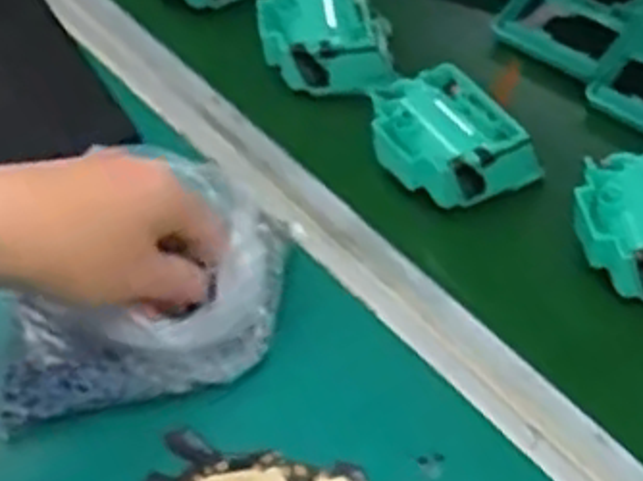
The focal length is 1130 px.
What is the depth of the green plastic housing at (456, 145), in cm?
61.9
